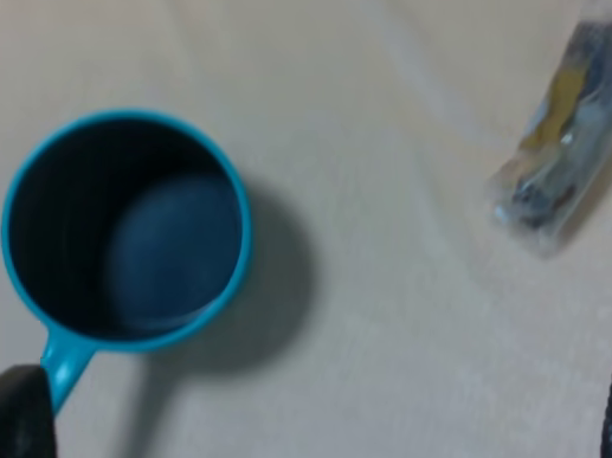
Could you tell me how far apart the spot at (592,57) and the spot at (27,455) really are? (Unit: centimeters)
33.5 cm
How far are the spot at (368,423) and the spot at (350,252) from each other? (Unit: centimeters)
9.1 cm
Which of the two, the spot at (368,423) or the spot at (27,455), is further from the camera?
the spot at (368,423)
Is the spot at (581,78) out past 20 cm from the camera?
yes
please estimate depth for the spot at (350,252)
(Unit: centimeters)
39.0 cm
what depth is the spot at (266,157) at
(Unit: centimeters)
39.4 cm
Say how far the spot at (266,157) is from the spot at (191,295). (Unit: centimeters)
8.5 cm
